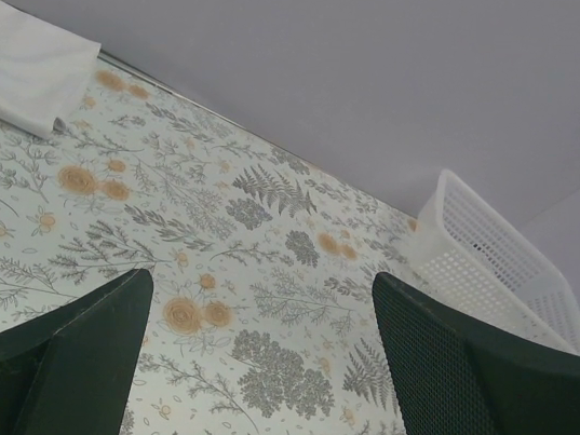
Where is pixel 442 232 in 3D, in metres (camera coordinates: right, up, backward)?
(0.231, -0.023, -0.658)

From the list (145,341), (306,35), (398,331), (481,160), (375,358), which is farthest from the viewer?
(481,160)

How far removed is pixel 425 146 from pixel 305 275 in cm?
39.8

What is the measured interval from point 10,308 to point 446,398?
1.117 ft

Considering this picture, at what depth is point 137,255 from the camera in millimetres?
420

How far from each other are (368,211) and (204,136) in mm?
333

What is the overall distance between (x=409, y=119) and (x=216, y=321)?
20.47 inches

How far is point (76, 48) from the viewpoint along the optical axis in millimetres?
525

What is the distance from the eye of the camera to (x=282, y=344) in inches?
18.22

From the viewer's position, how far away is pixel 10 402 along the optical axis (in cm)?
6.4

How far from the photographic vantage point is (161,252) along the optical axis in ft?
1.450

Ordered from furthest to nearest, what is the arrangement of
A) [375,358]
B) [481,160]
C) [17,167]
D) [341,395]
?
[481,160] > [375,358] > [341,395] > [17,167]

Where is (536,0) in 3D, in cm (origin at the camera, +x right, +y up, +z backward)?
(35.4, 31.2, -63.7)

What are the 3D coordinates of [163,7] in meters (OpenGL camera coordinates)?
(-0.178, 0.295, -0.588)

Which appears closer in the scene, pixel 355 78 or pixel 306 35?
pixel 306 35

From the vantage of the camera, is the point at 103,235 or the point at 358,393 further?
the point at 358,393

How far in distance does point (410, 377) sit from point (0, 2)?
0.629 m

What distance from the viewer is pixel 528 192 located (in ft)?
3.004

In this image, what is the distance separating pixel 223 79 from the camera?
676 millimetres

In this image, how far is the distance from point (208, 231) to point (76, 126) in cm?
19.6

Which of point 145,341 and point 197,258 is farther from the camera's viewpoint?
point 197,258

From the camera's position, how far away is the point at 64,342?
82 mm

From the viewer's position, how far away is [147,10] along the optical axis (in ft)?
1.933
